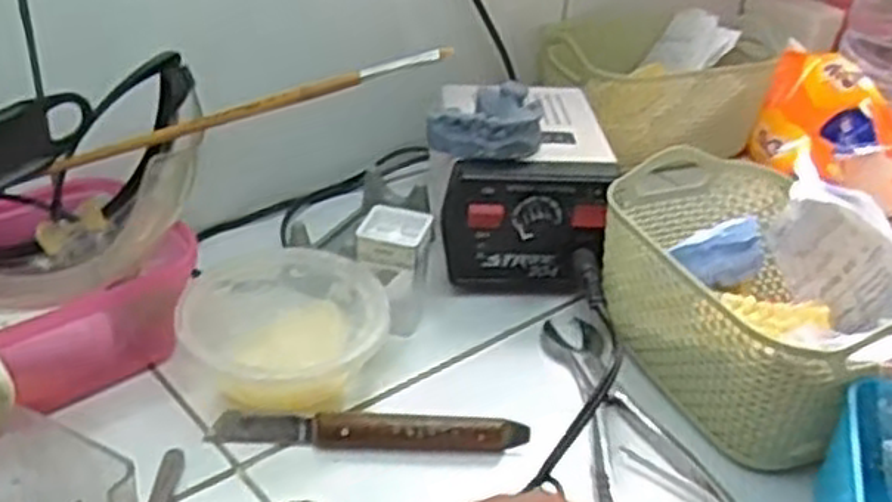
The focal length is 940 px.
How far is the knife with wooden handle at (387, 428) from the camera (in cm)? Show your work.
Edge pixels: (212, 428), (530, 436)
True size across the view ≈ 15.2 cm
Apparent size = √((530 - 212)² + (436 - 428)²) = 318 px
Depth = focal length · true size / apparent size = 940 · 15.2 / 318 = 44.9 cm
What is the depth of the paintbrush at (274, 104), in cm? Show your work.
Edge pixels: (49, 167), (452, 51)
True size across the view ≈ 19.6 cm
Apparent size = √((452 - 49)² + (167 - 51)²) = 419 px
Depth = focal length · true size / apparent size = 940 · 19.6 / 419 = 44.0 cm
